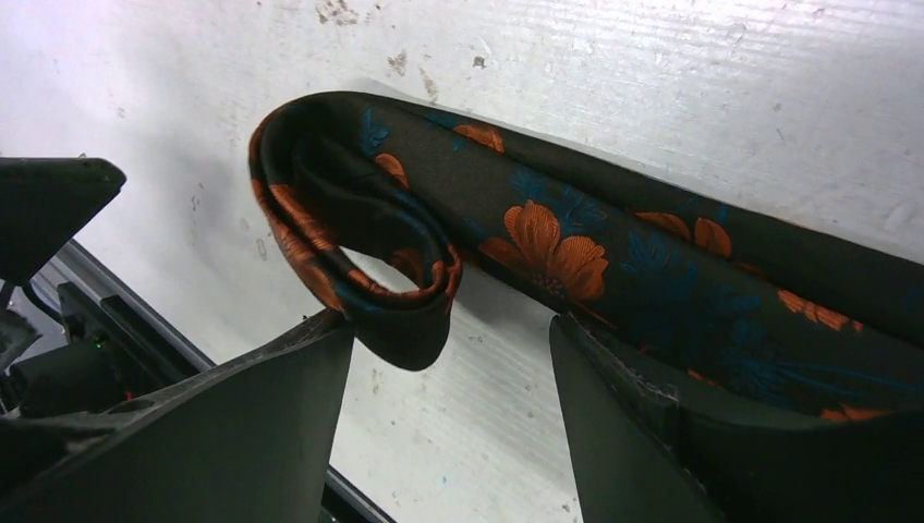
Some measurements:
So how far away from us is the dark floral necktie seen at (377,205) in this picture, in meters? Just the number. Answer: 0.161
